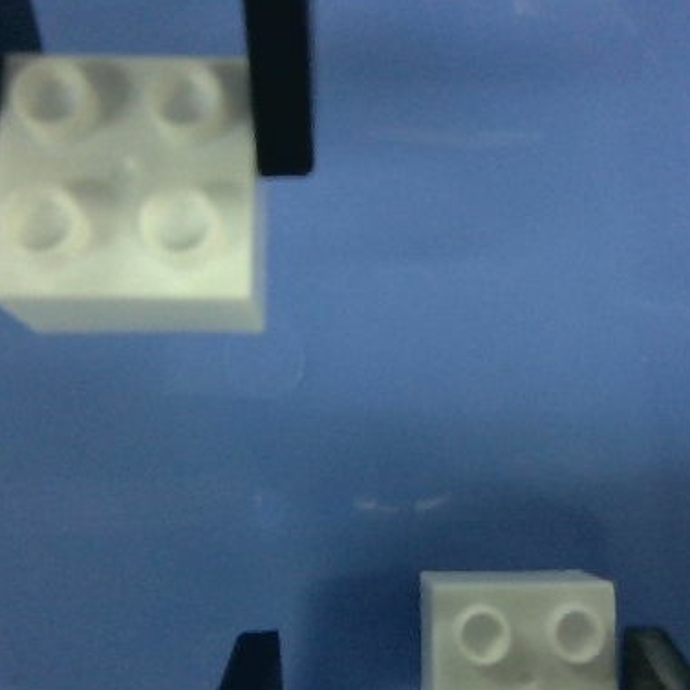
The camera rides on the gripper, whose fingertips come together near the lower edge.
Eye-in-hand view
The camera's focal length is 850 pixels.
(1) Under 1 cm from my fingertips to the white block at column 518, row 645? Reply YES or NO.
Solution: NO
